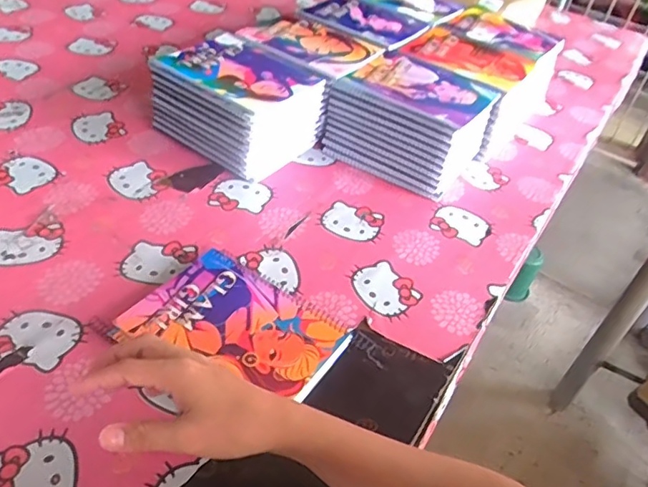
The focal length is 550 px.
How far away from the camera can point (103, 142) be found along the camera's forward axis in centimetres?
82.8

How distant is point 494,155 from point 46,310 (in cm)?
73.3

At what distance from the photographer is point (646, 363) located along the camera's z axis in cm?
207.7

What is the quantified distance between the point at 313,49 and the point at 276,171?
0.22 m

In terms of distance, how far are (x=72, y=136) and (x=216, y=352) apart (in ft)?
1.56

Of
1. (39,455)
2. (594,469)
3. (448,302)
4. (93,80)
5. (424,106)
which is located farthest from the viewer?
(594,469)

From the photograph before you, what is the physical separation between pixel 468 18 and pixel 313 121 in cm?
45.8

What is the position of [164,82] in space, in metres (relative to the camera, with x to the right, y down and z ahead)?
(-0.229, -0.231, 0.781)

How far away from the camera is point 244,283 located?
620 mm

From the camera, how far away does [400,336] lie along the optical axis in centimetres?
61.1

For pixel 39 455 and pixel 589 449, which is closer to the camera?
pixel 39 455

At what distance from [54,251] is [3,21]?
724mm

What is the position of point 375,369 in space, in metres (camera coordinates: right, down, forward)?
(0.055, 0.133, 0.577)

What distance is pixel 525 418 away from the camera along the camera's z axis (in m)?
1.67

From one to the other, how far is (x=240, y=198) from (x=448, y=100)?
1.109 feet

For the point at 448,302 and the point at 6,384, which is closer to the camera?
the point at 6,384

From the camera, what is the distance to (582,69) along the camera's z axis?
1.32 metres

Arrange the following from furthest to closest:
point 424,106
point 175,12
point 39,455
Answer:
point 175,12 > point 424,106 > point 39,455

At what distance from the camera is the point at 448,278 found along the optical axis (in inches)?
27.38

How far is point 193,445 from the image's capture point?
1.208ft

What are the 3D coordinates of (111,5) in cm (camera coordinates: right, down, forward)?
(-47.6, -53.4, 122.5)

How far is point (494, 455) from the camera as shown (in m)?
1.57

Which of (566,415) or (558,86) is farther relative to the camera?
(566,415)
